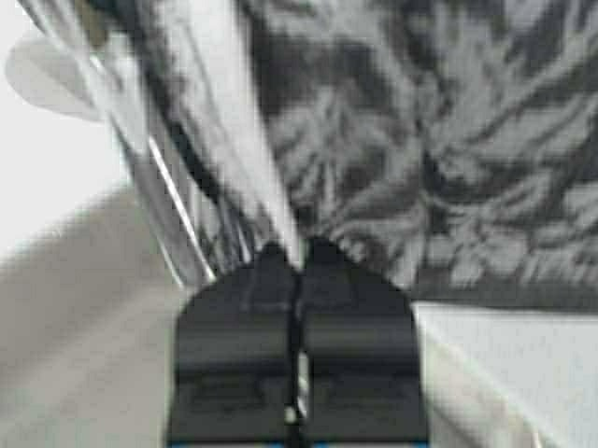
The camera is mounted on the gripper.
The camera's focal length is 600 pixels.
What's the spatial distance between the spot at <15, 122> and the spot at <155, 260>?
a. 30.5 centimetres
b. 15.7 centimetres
b.
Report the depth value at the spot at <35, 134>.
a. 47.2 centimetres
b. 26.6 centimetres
a.
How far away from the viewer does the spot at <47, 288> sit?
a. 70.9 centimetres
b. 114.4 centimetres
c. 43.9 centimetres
c.
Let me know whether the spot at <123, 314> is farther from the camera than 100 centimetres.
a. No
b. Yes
a.
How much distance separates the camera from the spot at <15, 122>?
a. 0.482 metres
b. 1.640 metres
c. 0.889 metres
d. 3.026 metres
a.
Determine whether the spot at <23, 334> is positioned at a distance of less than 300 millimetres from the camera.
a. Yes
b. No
b.
